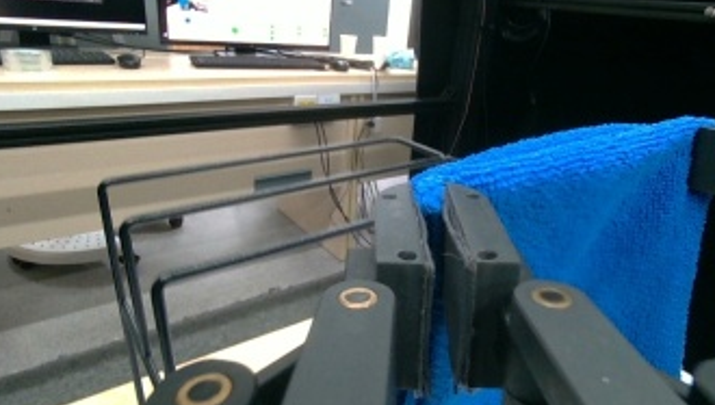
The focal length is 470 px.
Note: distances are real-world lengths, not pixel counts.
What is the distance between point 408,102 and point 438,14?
27.5 cm

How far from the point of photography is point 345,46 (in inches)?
80.13

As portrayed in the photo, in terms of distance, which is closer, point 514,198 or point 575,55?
point 514,198

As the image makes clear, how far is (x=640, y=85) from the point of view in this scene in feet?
3.87

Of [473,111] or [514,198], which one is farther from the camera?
[473,111]

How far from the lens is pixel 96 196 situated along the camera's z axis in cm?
130.7

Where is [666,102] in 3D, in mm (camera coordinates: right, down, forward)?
(775, -250, 1135)

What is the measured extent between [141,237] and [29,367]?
73.1 centimetres

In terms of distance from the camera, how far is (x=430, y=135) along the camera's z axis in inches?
59.58

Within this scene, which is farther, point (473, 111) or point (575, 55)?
point (473, 111)

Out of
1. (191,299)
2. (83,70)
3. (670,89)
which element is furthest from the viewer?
(191,299)

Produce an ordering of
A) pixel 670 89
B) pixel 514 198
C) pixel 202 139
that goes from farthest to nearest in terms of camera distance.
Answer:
pixel 202 139 > pixel 670 89 > pixel 514 198

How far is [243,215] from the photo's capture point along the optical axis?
2213 mm

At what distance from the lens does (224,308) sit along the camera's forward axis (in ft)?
5.13

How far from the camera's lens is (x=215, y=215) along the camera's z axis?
7.189 feet

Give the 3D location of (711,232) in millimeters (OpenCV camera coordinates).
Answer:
(855, 73, 1087)

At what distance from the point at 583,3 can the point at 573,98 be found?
0.27 metres

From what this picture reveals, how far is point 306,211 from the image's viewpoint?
2.09 m

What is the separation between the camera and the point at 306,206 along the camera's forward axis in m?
2.08

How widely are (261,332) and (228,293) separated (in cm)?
24.0

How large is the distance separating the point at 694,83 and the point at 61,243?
1946mm

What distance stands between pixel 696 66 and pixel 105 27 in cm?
165.0

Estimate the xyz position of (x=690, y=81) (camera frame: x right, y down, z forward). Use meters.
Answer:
(0.796, -0.290, 1.077)
